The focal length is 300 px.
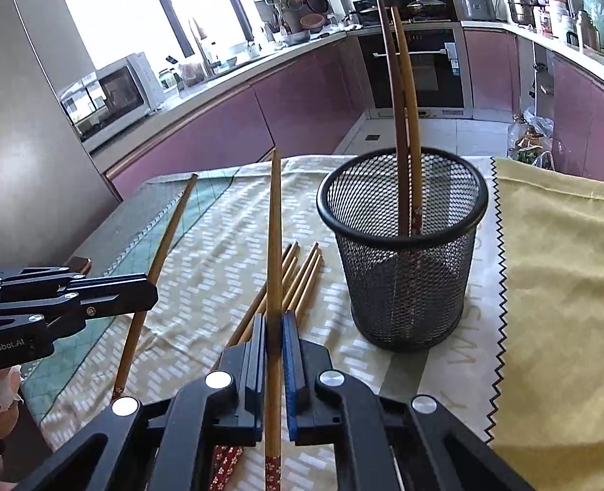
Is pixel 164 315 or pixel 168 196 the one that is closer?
pixel 164 315

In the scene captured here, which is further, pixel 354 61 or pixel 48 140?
pixel 354 61

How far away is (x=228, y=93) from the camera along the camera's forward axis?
100.8 centimetres

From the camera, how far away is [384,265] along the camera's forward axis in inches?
5.17

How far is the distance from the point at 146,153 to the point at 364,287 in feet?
2.663

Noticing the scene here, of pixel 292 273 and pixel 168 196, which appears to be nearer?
pixel 292 273

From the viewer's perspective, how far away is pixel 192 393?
70mm

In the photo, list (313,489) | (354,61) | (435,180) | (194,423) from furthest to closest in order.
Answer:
(354,61)
(435,180)
(313,489)
(194,423)

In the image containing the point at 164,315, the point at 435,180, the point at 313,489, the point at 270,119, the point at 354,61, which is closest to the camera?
the point at 313,489

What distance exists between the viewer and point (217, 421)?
68 millimetres

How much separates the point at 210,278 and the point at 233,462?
177mm

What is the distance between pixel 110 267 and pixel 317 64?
174.9cm

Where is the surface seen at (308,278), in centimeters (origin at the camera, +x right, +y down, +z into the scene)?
(0.5, 2.7, 24.4)

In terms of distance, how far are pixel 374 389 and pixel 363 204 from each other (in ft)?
0.369

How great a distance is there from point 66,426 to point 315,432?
27.1cm

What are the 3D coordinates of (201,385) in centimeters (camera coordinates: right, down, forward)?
(-2.7, 3.9, 7.4)

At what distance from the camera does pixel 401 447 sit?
65 mm

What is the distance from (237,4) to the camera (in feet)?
5.845

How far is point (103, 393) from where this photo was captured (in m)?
0.200

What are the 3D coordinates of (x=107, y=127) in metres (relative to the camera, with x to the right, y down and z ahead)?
(-0.634, -0.402, 0.787)

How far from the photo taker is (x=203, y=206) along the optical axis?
1.293 ft

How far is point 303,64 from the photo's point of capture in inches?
57.76

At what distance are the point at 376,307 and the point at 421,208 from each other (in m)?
0.062
